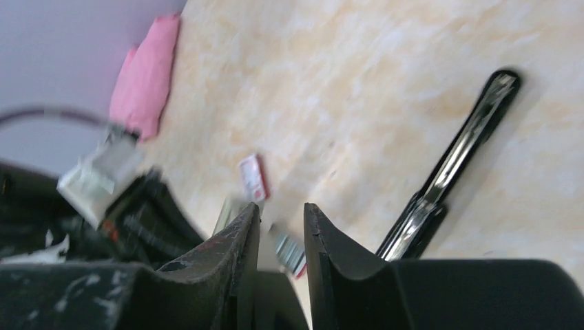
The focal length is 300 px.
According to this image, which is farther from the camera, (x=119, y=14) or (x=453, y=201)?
(x=119, y=14)

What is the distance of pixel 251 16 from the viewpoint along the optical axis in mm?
500

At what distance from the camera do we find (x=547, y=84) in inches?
10.51

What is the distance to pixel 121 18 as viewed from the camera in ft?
1.981

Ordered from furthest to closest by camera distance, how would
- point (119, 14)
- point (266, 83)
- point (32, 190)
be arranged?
point (119, 14), point (266, 83), point (32, 190)

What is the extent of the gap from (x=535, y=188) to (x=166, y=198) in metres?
0.339

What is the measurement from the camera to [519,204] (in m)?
0.270

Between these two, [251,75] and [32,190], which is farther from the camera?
[251,75]

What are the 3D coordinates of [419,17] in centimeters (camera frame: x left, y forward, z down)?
(-14.6, 33.9, -17.2)

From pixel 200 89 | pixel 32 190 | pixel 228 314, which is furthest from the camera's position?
pixel 200 89

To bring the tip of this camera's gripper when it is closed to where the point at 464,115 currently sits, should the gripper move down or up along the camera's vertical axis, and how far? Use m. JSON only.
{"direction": "up", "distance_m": 0.073}

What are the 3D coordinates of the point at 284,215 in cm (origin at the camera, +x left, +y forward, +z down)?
(1.1, 42.0, 6.8)

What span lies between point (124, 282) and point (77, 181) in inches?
9.28

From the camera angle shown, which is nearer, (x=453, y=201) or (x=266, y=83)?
(x=453, y=201)

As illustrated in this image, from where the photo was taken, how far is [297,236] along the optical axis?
0.402 m

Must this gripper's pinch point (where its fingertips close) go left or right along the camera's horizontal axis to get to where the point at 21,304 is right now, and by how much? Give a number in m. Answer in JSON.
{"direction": "left", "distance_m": 0.024}

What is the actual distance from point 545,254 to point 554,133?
10.7cm

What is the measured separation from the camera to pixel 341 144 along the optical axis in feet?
1.246

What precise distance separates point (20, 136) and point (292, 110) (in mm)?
614

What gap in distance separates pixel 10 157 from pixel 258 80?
0.598m

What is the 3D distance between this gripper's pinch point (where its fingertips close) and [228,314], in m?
0.084

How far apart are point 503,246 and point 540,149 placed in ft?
0.309

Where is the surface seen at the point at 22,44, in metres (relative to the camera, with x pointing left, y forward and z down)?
(0.490, 0.536, -0.223)

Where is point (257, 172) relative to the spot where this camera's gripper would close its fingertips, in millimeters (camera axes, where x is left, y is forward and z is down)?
(47, 291, -13)

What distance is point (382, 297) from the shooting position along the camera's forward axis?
41mm

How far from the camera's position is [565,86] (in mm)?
260

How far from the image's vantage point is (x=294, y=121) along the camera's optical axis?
425 mm
